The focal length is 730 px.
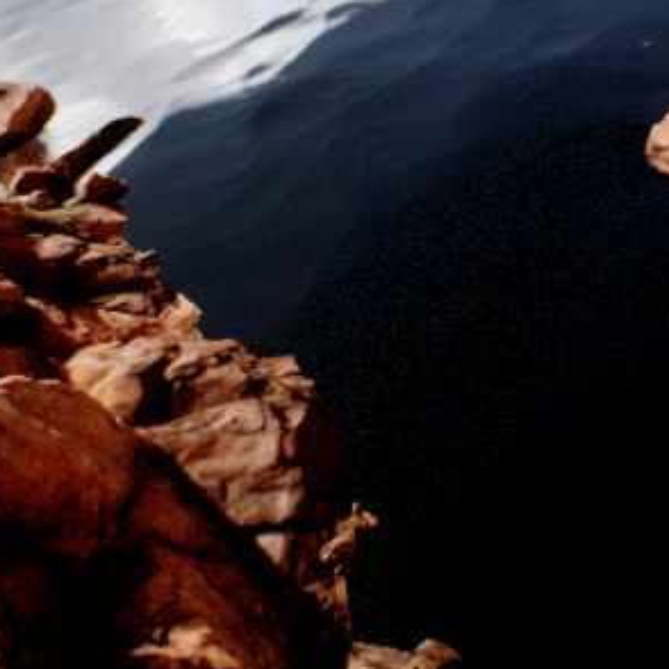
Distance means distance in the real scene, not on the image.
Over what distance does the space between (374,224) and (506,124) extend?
4542mm

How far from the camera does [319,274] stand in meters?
14.6

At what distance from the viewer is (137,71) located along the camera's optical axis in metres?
28.8

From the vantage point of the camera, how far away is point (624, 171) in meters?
14.0

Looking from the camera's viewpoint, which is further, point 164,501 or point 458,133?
point 458,133

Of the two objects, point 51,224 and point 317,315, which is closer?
point 317,315

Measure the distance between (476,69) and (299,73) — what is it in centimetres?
653

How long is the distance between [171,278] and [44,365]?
562 cm

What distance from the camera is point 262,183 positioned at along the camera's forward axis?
18272 mm

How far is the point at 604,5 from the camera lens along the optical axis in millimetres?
20594

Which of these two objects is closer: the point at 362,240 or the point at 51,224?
the point at 362,240

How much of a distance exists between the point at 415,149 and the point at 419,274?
502cm

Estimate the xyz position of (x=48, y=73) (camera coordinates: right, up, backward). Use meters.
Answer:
(-12.87, 11.91, -32.41)

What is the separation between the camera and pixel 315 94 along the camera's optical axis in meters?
21.7

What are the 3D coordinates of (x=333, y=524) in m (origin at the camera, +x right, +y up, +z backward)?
(0.02, -2.37, -10.07)

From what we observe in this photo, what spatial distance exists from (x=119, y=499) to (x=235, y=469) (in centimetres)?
196

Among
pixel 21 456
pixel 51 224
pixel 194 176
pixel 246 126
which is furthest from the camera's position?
pixel 246 126

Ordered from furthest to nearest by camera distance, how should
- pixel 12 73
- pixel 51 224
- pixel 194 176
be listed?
pixel 12 73 → pixel 194 176 → pixel 51 224

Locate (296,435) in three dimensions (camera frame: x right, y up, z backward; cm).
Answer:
(-48, -131, -1051)

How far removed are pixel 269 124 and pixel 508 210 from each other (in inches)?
371

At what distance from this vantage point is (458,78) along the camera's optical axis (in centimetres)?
1959

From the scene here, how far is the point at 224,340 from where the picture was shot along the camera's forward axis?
45.8 feet

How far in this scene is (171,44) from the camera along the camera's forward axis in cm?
3063
